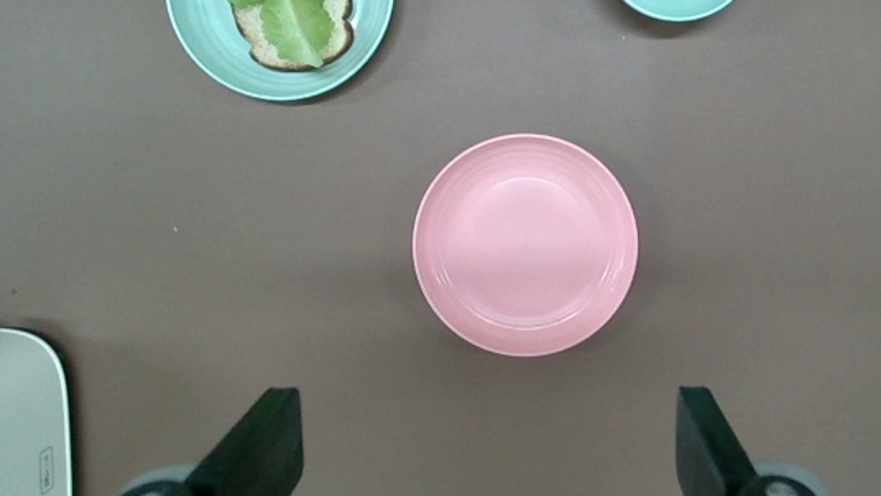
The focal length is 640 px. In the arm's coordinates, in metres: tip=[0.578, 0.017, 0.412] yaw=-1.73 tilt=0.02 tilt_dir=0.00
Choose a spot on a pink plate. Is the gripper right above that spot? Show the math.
Pink plate: at (523, 235)
Spot straight below the gripper: (521, 198)
Offset right in the picture ~ 0.000 m
Offset up in the picture ~ -0.034 m
Picture right, in the arm's axes = (cos(yaw), sin(yaw)) = (cos(-1.73), sin(-1.73)) = (-0.159, -0.987)
Picture up, in the arm's axes = (-sin(yaw), cos(yaw)) = (0.987, -0.159)
Move = offset right * picture right + offset up * picture up = 0.000 * (-0.159, -0.987) + (-0.034) * (0.987, -0.159) = (-0.034, 0.005) m
Target = tip + move = (0.578, 0.017) + (-0.034, 0.005) = (0.544, 0.022) m
Length of the move = sqrt((-0.034)**2 + 0.005**2) = 0.034 m
Lined up (within 0.02 m)? 0.034 >= 0.02, so no
